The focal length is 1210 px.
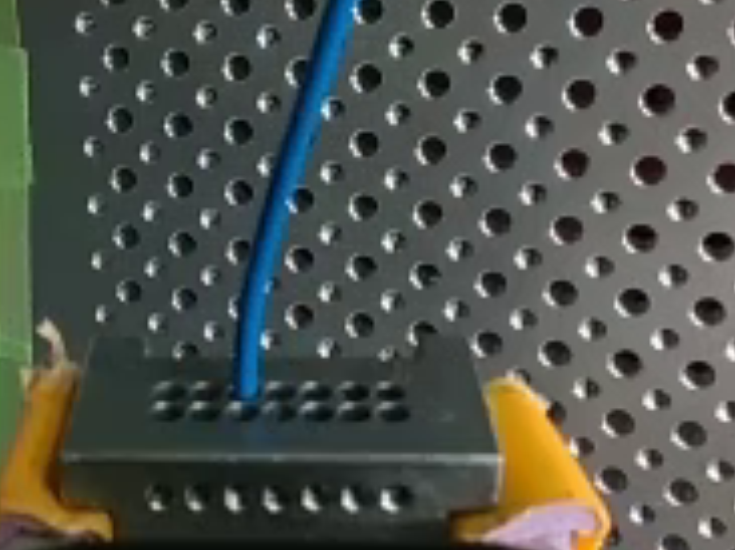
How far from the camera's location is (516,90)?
345 millimetres

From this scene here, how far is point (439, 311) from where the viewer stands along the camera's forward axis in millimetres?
375

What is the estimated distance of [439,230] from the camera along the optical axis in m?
0.365

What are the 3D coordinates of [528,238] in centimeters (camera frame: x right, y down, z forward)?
(4.7, -1.1, 35.9)

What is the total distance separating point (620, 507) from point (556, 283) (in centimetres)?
7.6

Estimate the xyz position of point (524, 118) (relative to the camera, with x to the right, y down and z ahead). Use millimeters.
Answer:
(44, -44, 345)

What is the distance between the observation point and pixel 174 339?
0.404 meters

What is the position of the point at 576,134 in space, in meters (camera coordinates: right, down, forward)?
(0.058, -0.039, 0.343)

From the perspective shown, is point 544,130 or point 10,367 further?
point 10,367

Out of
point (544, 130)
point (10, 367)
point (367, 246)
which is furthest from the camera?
point (10, 367)

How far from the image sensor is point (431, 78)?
351 millimetres

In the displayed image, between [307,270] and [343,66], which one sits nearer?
[343,66]

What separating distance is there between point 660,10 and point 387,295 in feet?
0.387

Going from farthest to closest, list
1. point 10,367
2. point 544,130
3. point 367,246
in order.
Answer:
point 10,367 → point 367,246 → point 544,130

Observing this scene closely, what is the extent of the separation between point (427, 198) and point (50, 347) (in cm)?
15.0

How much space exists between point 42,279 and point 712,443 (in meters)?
0.222

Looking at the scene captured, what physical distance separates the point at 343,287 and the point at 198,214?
0.052 meters

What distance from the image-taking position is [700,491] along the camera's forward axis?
1.238ft

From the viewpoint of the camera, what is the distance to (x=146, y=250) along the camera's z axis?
0.393 meters

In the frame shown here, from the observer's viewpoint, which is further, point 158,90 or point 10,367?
point 10,367

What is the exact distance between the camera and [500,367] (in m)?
0.378

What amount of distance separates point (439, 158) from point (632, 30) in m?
0.065

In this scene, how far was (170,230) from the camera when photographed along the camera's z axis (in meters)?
0.388
